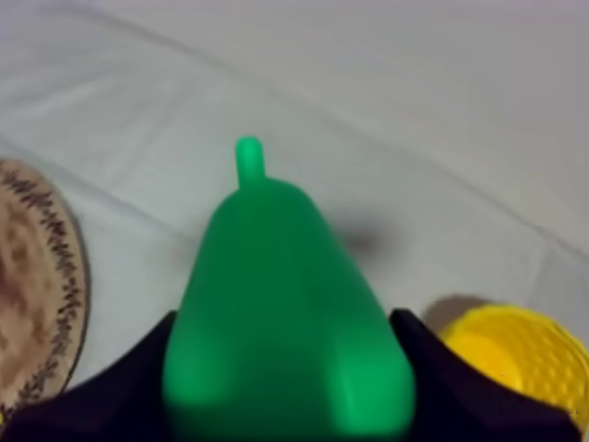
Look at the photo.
What's the camera's distance to the point at column 569, row 66 (mm)? Digits only.
306
Report the depth value at the point at column 148, row 111. Answer in mm. Digits only.
457
How much distance lies between the point at column 554, row 285 and the point at column 0, row 302, point to point (mm)? Digits only.
590
Please determine whether the point at column 57, row 162 is closer to the camera than the point at column 571, row 151.
Nope.
how far apart the point at column 148, row 111 and the point at column 57, row 162
Answer in mm. Digits only.
113
Is the point at column 116, row 145 less than 300 millimeters away from where the picture was taken?
Nope.
